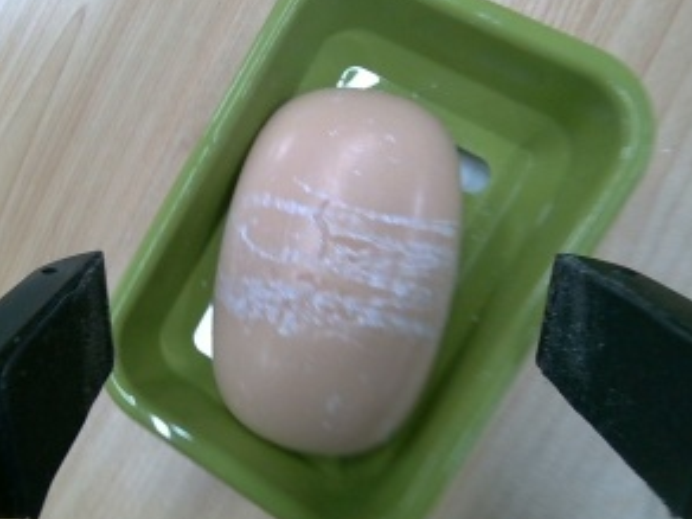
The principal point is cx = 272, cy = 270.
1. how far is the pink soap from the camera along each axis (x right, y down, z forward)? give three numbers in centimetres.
(1.5, -0.1, 11.6)
